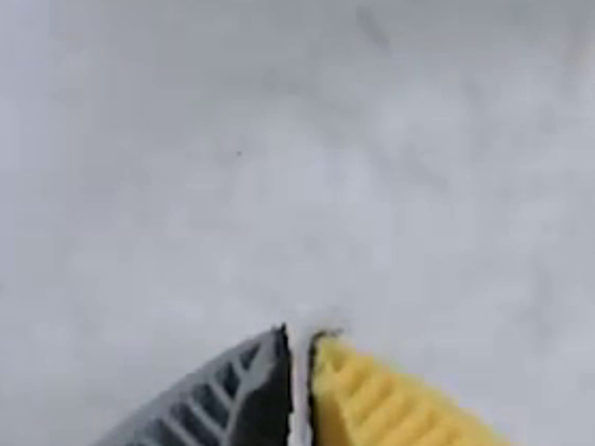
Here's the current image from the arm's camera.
Measure how far the surface at (231, 233) and the surface at (105, 406) are from each other. No need to be exact. Answer: The distance of the surface at (231, 233) from the surface at (105, 406) is about 4 centimetres.
In the actual world, the surface at (75, 327) is how far from the surface at (515, 312)? No need to be exact. Answer: Taking depth into account, the surface at (75, 327) and the surface at (515, 312) are 8 centimetres apart.
what depth is the surface at (515, 312) at
No need to be exact. Answer: The distance from the camera to the surface at (515, 312) is 17 centimetres.
